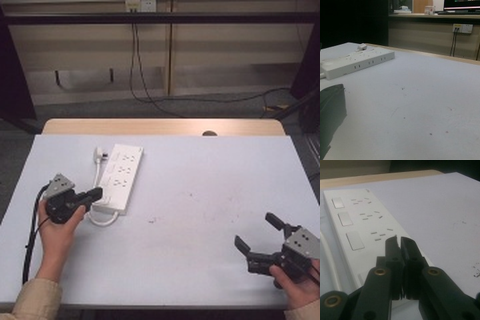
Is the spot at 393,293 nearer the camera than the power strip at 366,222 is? yes
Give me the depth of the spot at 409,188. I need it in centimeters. ~37.7 cm
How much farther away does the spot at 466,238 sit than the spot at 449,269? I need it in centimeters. ~6.2 cm
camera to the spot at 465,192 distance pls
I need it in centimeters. ~43.2 cm
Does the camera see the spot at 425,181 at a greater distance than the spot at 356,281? yes
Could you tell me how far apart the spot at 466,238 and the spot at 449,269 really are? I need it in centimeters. ~8.8 cm
